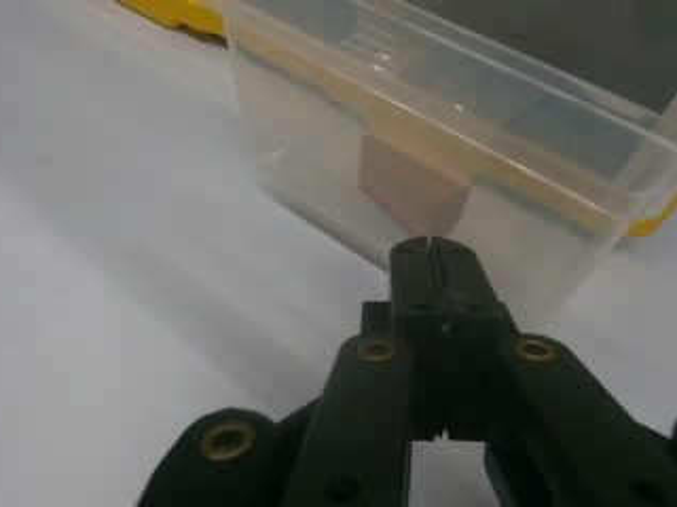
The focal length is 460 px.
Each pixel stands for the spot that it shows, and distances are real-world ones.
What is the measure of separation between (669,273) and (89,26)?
31.9 cm

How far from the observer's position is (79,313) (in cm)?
15.9

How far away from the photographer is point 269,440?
58 mm

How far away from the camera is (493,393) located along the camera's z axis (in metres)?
0.073

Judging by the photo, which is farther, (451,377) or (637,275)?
(637,275)

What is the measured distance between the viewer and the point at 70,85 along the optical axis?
0.768ft

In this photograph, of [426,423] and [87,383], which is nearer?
[426,423]

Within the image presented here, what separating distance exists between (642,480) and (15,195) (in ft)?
0.712

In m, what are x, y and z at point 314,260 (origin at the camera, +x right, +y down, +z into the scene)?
(-0.009, 0.003, 0.175)

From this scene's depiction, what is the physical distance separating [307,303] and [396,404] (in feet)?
0.345

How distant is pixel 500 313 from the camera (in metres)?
0.075

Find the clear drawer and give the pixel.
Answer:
[485,136]

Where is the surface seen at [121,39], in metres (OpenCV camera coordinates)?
(-0.117, -0.117, 0.262)

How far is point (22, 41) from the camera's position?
25.5 centimetres

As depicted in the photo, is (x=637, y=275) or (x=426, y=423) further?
(x=637, y=275)

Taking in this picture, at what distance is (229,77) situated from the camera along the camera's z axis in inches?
9.67

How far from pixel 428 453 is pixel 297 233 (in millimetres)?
93

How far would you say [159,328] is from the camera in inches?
6.15
